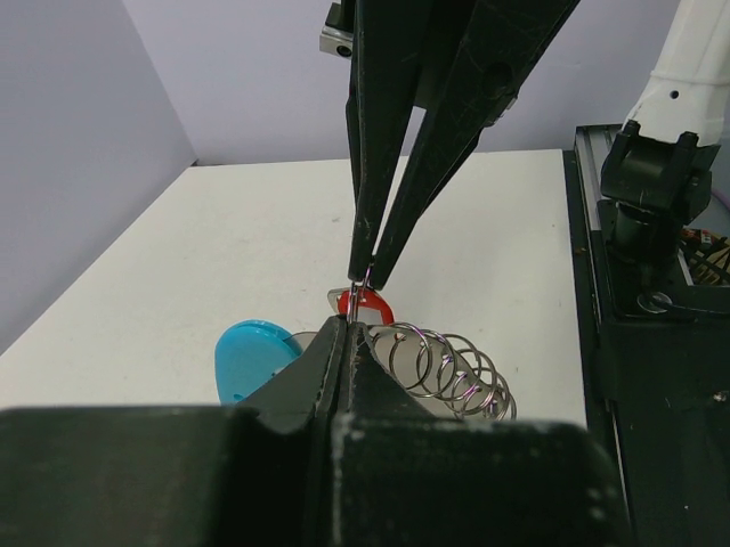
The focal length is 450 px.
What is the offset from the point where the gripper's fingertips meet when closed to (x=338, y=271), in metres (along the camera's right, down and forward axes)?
(-0.026, -0.026, 0.430)

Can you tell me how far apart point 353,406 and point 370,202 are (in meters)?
0.081

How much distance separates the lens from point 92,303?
0.630 metres

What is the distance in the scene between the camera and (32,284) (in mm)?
640

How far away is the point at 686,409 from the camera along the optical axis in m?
0.363

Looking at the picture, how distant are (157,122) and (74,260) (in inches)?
12.38

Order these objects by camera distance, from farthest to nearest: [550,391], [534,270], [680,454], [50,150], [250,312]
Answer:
[50,150]
[250,312]
[534,270]
[550,391]
[680,454]

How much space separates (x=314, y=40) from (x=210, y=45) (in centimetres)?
19.5

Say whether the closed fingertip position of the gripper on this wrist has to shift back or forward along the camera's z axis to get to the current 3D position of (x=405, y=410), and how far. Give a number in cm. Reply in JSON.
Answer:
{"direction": "back", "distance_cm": 7.2}

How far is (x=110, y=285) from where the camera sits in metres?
0.655

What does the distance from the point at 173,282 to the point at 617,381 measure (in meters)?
0.554

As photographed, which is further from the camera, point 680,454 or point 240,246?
point 240,246

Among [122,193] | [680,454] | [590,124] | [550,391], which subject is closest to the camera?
[680,454]

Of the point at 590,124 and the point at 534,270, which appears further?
the point at 590,124

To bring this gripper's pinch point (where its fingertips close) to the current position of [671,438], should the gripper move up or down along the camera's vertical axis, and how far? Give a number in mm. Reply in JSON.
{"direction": "down", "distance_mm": 109}

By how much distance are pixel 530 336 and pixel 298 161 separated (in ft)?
2.005

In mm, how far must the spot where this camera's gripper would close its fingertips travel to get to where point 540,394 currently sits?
312

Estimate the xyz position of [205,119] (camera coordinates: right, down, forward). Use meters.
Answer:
(-0.310, -0.316, 0.883)

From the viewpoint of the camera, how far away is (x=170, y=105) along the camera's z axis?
878mm

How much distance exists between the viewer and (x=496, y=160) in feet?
2.299

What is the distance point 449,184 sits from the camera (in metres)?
0.677

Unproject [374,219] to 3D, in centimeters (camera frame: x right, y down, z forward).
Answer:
(0.4, -1.9, 14.8)

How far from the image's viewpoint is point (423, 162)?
13.6cm

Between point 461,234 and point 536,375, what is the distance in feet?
0.747

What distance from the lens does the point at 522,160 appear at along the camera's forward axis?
2.251 feet

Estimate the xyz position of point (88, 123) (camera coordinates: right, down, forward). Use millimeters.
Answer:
(-438, -248, 709)

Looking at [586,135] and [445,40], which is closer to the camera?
[445,40]
